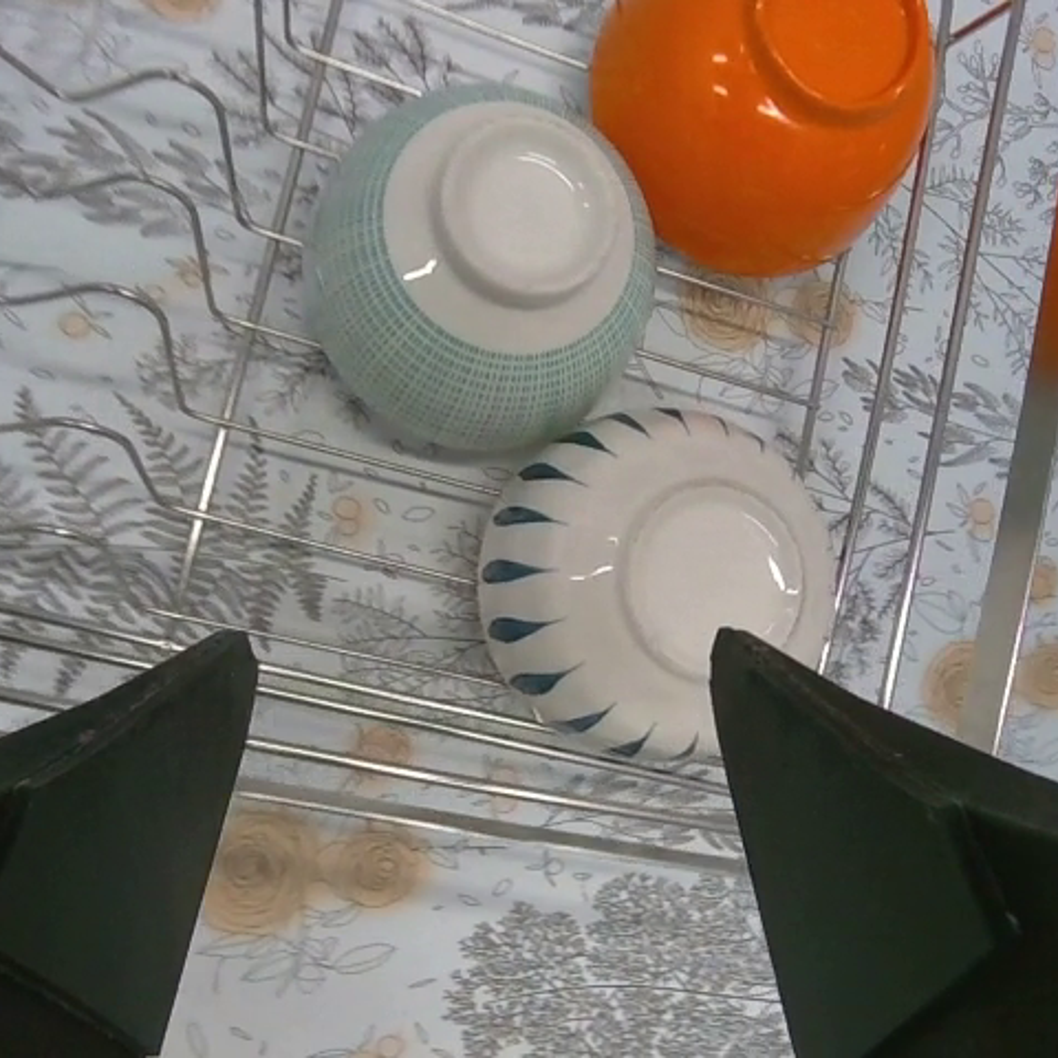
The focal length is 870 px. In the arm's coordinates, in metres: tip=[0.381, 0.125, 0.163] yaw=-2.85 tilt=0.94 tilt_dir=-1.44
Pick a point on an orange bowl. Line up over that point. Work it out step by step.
Orange bowl: pixel (768, 120)
Spot straight below the gripper: (387, 616)
Offset right in the image ≈ 0.102 m
Offset up in the image ≈ 0.148 m
Image right, in the arm's axes = (cos(yaw), sin(yaw)) = (cos(-2.85), sin(-2.85)) = (-0.958, -0.287)
Image up, in the arm's axes = (-sin(yaw), cos(yaw)) = (0.287, -0.958)
Move = offset right × image right + offset up × image up = 0.102 × (-0.958, -0.287) + 0.148 × (0.287, -0.958) = (-0.055, -0.171) m
Target = tip + move = (0.381, 0.125) + (-0.055, -0.171) = (0.326, -0.046) m
Distance to move = √((-0.055)² + (-0.171)²) = 0.180 m
Lined up to begin with (within 0.02 m)? 0.180 ≥ 0.02, so no
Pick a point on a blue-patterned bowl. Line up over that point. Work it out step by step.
Blue-patterned bowl: pixel (655, 530)
Spot straight below the gripper: (387, 616)
Offset right in the image ≈ 0.063 m
Offset up in the image ≈ 0.027 m
Image right, in the arm's axes = (cos(yaw), sin(yaw)) = (cos(-2.85), sin(-2.85)) = (-0.958, -0.287)
Image up, in the arm's axes = (-sin(yaw), cos(yaw)) = (0.287, -0.958)
Move = offset right × image right + offset up × image up = 0.063 × (-0.958, -0.287) + 0.027 × (0.287, -0.958) = (-0.053, -0.044) m
Target = tip + move = (0.381, 0.125) + (-0.053, -0.044) = (0.328, 0.081) m
Distance to move = √((-0.053)² + (-0.044)²) = 0.069 m
Lined up to begin with (within 0.02 m)? 0.069 ≥ 0.02, so no
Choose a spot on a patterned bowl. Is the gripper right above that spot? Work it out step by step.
Patterned bowl: pixel (479, 247)
Spot straight below the gripper: (387, 616)
Offset right in the image ≈ 0.014 m
Offset up in the image ≈ 0.097 m
Image right, in the arm's axes = (cos(yaw), sin(yaw)) = (cos(-2.85), sin(-2.85)) = (-0.958, -0.287)
Image up, in the arm's axes = (-sin(yaw), cos(yaw)) = (0.287, -0.958)
Move = offset right × image right + offset up × image up = 0.014 × (-0.958, -0.287) + 0.097 × (0.287, -0.958) = (0.014, -0.097) m
Target = tip + move = (0.381, 0.125) + (0.014, -0.097) = (0.395, 0.028) m
Distance to move = √(0.014² + (-0.097)²) = 0.098 m
Lined up (within 0.02 m)? 0.098 ≥ 0.02, so no
